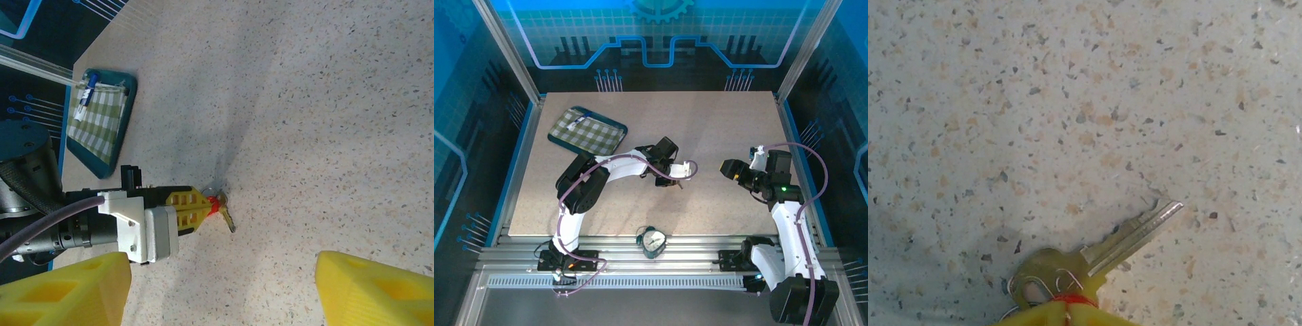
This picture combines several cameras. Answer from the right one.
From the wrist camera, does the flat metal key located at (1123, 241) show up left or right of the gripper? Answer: right
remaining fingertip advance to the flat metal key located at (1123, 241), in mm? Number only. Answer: 16
